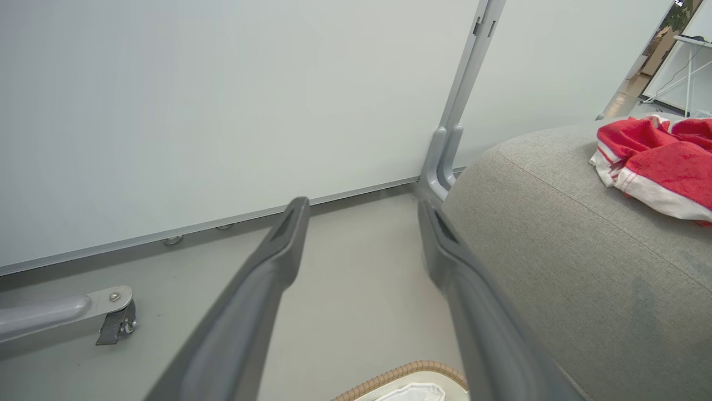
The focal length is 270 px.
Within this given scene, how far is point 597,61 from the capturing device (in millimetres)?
945

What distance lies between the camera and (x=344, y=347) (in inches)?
18.97

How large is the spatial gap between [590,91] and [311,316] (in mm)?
1320

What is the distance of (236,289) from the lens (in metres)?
0.068

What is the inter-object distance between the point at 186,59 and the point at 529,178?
0.538 metres

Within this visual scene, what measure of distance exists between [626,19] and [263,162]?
4.196ft

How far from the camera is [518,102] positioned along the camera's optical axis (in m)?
0.863

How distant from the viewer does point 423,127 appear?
0.717 meters

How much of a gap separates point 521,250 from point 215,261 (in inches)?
23.04

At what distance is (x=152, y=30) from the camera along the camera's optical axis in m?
0.340

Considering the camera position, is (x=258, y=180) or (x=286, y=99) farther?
(x=258, y=180)

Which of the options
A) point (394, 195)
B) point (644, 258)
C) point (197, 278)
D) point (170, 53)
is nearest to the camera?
point (644, 258)

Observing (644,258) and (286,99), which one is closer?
(644,258)

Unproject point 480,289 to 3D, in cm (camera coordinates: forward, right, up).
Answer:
(6.8, 3.1, -2.5)

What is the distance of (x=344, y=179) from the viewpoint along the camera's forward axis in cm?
68.4

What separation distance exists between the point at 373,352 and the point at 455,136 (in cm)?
60.4

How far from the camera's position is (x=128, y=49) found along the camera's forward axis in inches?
13.34

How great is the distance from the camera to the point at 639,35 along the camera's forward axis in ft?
3.261

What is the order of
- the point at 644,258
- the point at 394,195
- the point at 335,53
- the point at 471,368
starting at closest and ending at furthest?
the point at 471,368 < the point at 644,258 < the point at 335,53 < the point at 394,195

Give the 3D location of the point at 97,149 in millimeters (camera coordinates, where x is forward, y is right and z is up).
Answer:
(386, -389, 59)

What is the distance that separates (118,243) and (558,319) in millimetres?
750

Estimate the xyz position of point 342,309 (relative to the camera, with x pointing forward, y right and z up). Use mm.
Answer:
(536, -32, -240)

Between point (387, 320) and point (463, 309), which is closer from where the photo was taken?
point (463, 309)
